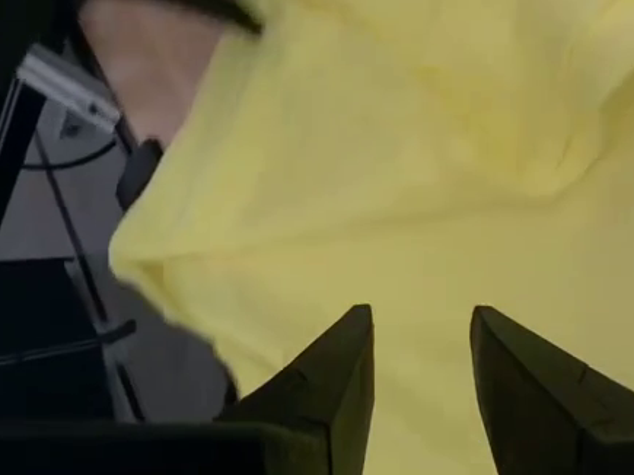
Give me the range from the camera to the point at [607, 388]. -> Close to 6.2 centimeters.
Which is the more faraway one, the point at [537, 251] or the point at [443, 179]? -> That would be the point at [443, 179].
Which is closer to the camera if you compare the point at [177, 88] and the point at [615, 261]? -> The point at [615, 261], I think.
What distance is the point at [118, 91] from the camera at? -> Roughly 34.5 centimeters.
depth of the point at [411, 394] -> Its depth is about 19.0 centimeters.
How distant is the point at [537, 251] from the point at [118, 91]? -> Somewhere around 30.5 centimeters.
